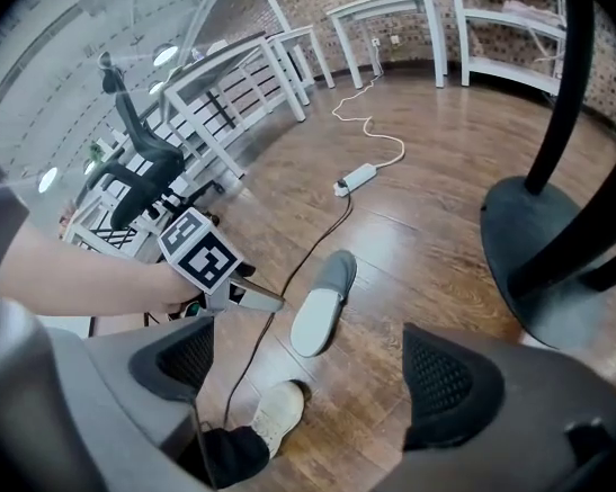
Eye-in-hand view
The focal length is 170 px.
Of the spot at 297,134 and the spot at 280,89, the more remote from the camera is the spot at 280,89.
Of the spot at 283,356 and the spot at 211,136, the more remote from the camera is the spot at 211,136.
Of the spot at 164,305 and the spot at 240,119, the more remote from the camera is the spot at 240,119.
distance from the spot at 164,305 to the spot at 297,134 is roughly 148.6 cm
